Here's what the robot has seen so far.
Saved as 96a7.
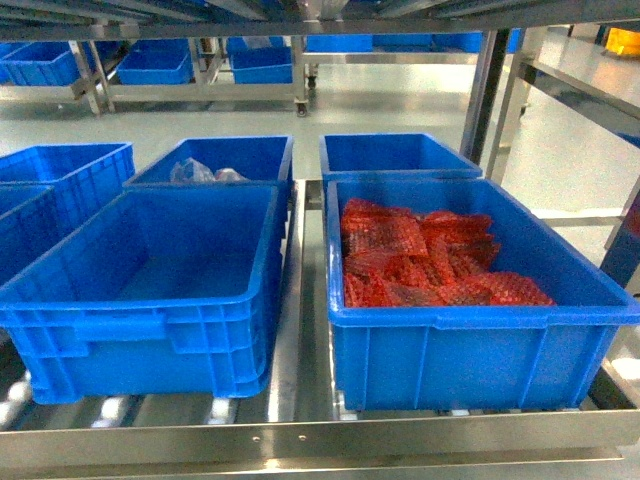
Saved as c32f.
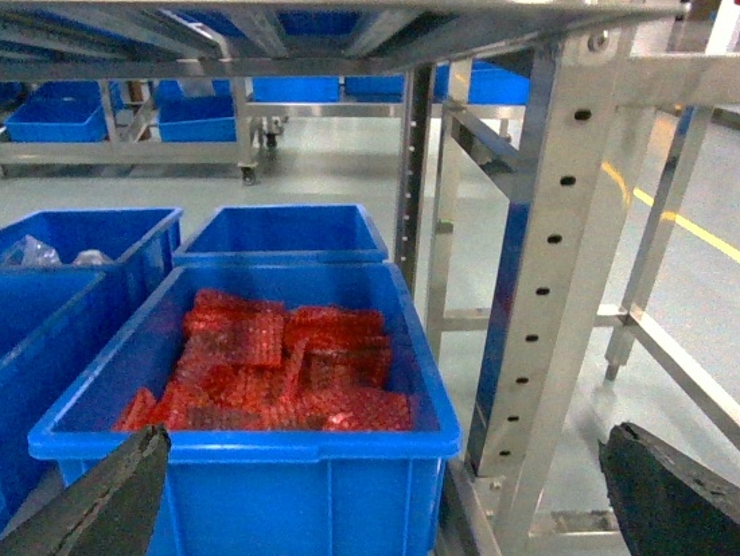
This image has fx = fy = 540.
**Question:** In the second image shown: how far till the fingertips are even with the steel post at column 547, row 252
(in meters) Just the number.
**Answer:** 0.342

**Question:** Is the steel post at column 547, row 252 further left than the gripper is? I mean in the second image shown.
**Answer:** no

